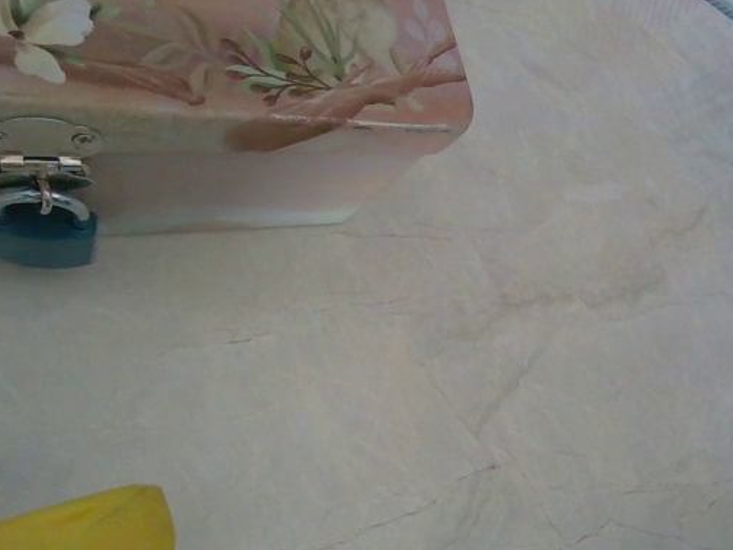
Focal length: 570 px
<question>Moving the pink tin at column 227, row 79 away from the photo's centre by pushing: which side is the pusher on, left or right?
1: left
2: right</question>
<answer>2: right</answer>
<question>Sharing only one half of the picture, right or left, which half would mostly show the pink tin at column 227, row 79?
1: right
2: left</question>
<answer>2: left</answer>
